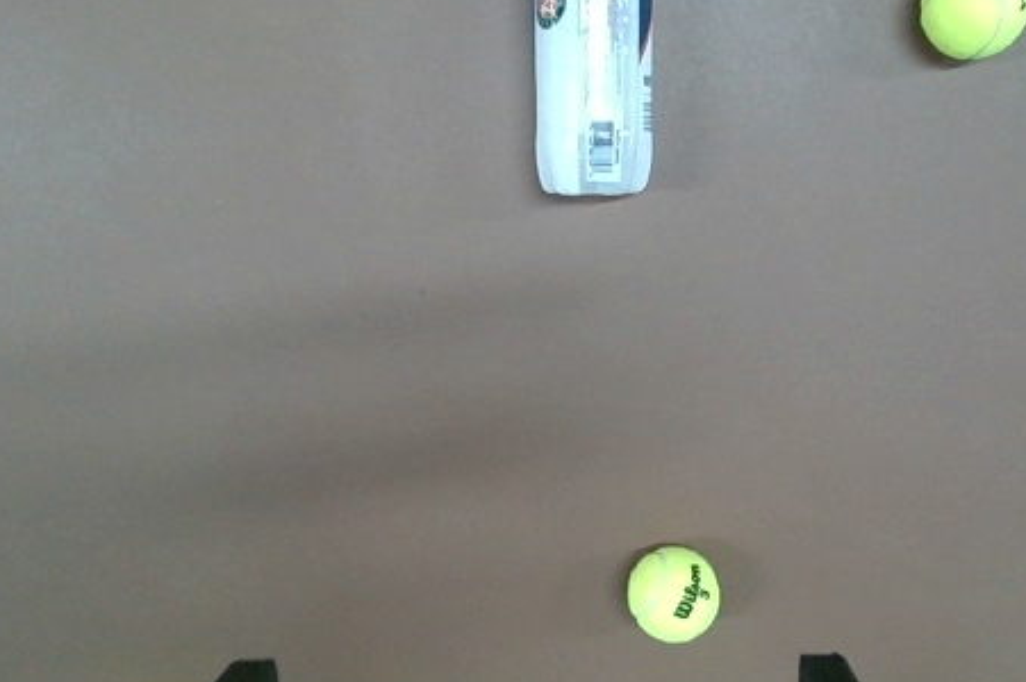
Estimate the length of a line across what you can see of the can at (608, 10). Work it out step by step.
Real size ≈ 7.2 cm
Opposite edges: (533, 10), (651, 10)
Size in pixels = 651 - 533 = 118 px
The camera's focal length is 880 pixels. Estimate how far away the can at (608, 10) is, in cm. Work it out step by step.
Distance = focal length * real size / size in pixels = 880 * 7.2 / 118 = 53.7 cm
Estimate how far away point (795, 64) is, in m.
0.604
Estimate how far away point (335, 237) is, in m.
0.628
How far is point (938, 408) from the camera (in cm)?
66.3
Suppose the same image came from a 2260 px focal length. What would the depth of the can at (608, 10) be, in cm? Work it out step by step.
Distance = focal length * real size / size in pixels = 2260 * 7.2 / 118 = 137.9 cm
